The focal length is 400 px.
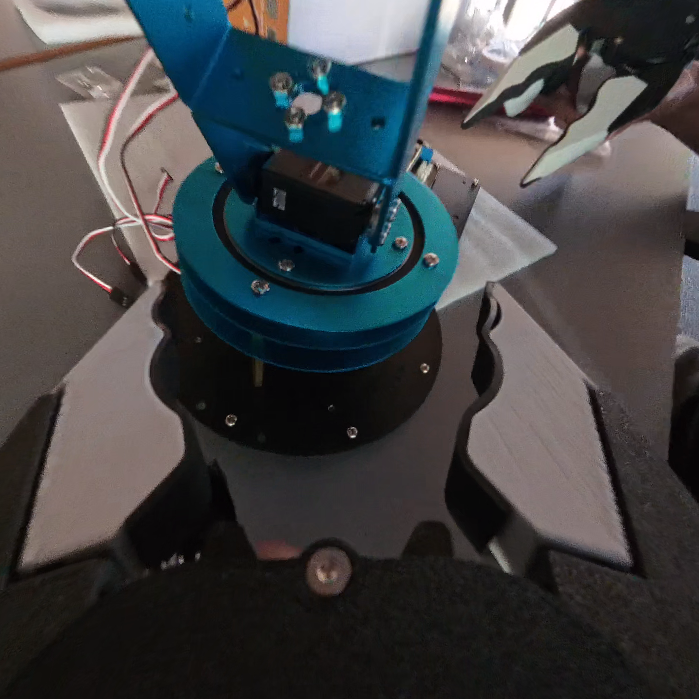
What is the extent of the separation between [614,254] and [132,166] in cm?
38.6

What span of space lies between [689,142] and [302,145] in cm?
44.5

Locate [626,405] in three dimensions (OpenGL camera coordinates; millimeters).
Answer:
(162, -30, -245)

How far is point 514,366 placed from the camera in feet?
0.31

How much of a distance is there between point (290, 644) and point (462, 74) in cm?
60.5

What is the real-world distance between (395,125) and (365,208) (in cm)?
3.6

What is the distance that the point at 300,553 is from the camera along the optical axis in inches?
6.75

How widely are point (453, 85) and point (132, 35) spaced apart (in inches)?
14.90

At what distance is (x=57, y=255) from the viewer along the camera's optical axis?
0.22m

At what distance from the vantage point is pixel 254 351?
0.498 feet

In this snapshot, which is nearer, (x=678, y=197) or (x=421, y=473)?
(x=421, y=473)

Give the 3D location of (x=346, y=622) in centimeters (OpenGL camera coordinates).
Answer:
(-0.1, -3.2, -5.0)

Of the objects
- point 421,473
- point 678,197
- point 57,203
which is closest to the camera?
point 421,473

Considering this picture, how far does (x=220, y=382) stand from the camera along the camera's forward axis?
19.1 cm

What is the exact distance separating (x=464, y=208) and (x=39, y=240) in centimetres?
29.4

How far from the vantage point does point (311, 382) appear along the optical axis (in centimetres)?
20.0

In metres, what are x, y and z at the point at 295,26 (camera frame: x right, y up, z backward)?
(-0.055, 0.326, -0.366)

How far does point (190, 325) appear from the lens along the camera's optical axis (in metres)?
0.21

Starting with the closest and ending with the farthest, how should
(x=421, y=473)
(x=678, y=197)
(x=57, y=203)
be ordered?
(x=421, y=473) < (x=57, y=203) < (x=678, y=197)

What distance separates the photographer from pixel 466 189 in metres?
0.32

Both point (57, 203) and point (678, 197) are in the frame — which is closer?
point (57, 203)

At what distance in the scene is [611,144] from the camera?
1.475 ft
